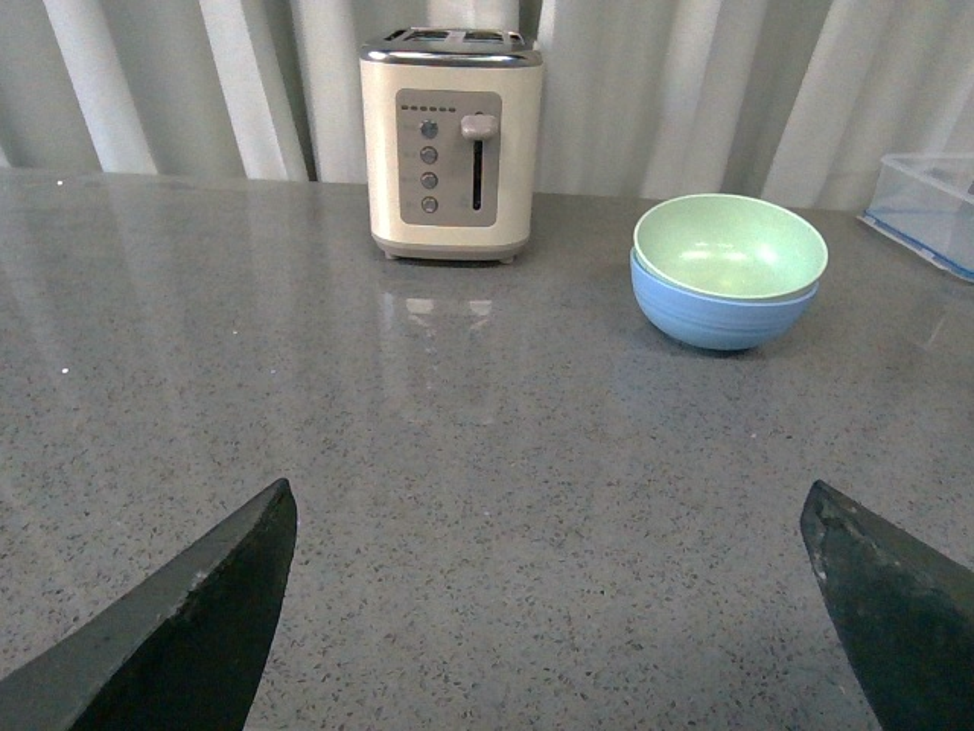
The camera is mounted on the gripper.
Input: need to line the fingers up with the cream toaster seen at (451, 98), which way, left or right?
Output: left
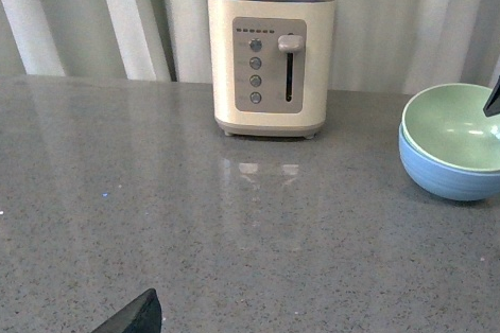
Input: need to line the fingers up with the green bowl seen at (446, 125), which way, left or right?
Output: right
